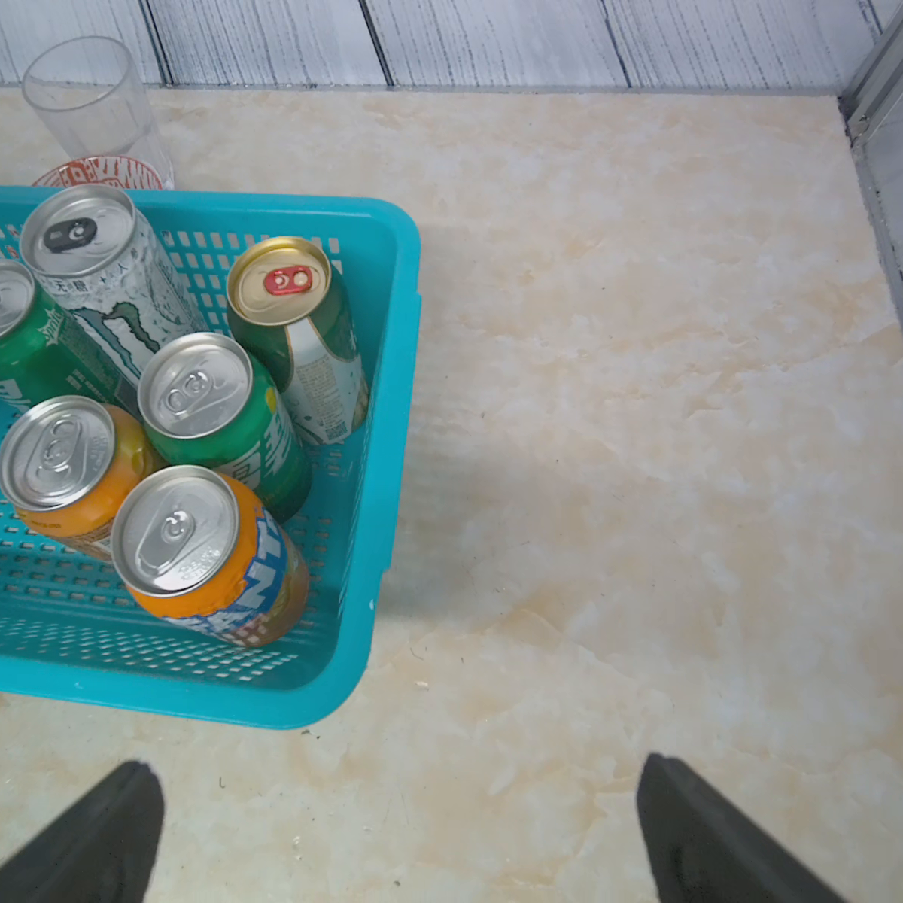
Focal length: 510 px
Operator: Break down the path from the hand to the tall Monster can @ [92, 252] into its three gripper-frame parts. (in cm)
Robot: left: 13.7 centimeters; up: 7.1 centimeters; forward: 17.4 centimeters
